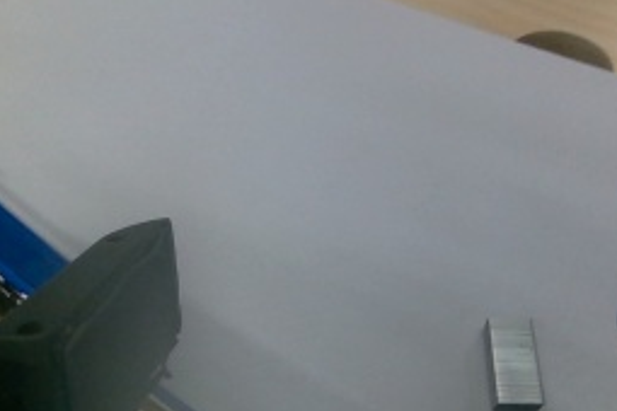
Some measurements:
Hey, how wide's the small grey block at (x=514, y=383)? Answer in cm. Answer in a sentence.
It measures about 1.3 centimetres.

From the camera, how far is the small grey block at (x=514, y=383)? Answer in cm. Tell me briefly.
Looks like 14.2 centimetres.

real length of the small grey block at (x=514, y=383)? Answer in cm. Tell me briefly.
2.4 centimetres end to end.

